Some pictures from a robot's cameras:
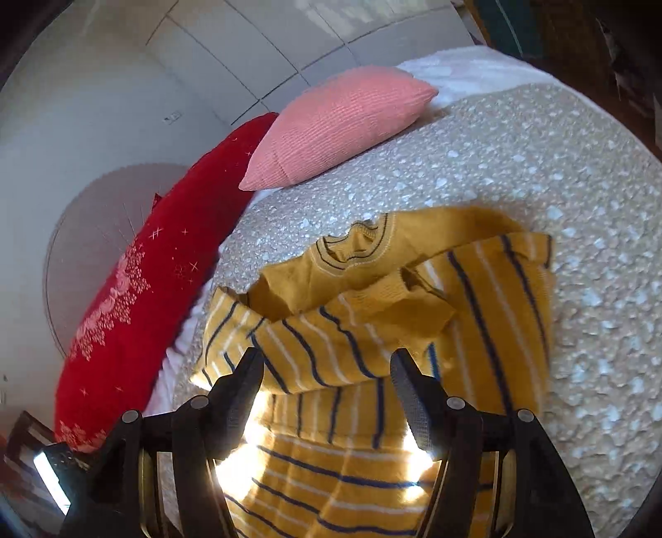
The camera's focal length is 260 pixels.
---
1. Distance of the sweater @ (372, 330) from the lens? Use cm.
20.2 cm.
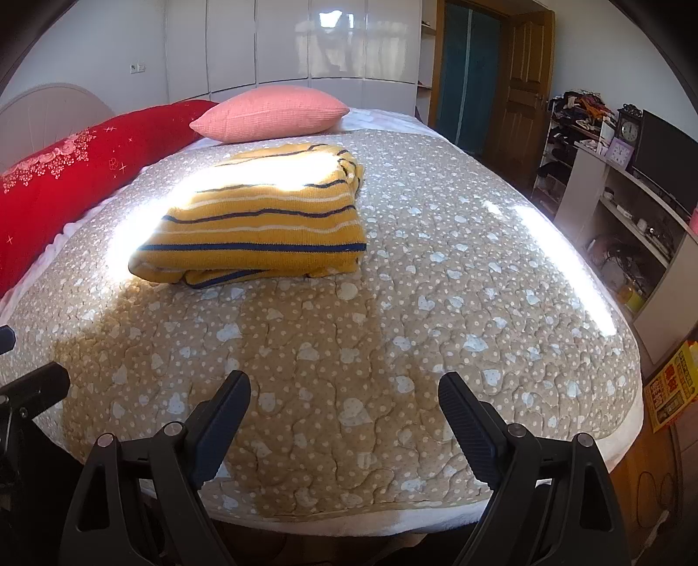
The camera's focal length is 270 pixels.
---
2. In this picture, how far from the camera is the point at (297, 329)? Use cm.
17.9 cm.
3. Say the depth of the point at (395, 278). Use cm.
21.7 cm.
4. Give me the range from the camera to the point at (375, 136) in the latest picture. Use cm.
60.7 cm.
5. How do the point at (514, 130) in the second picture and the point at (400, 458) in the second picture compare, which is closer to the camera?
The point at (400, 458) in the second picture.
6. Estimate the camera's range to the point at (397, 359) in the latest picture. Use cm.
16.4 cm.
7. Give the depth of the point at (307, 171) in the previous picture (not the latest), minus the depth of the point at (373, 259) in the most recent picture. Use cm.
20.9 cm.
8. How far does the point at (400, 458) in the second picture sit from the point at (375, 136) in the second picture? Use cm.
70.8 cm.
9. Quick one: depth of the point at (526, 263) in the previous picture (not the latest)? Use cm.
14.5 cm.
